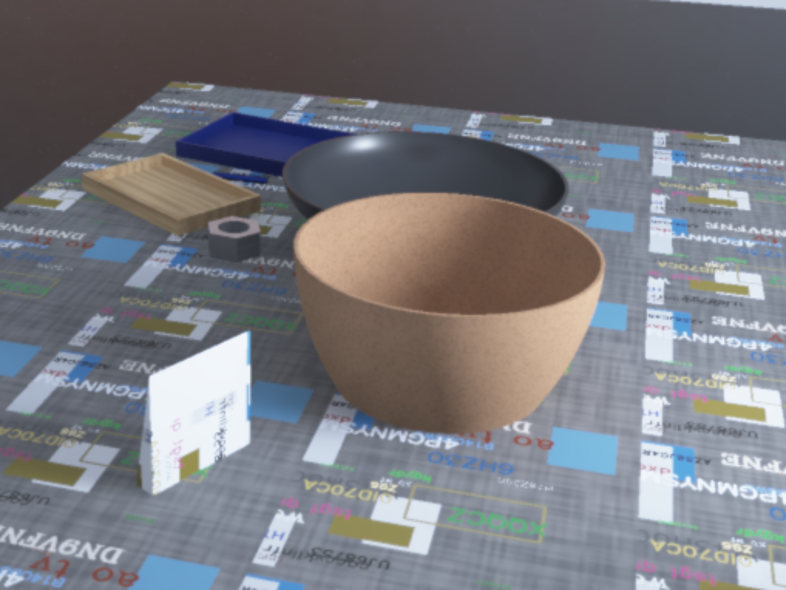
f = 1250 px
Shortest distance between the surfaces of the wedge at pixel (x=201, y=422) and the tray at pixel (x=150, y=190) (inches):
10 inches
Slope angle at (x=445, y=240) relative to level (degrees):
78 degrees
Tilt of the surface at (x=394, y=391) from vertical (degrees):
21 degrees
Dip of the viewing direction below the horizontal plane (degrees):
25 degrees
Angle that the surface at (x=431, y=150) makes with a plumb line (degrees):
31 degrees
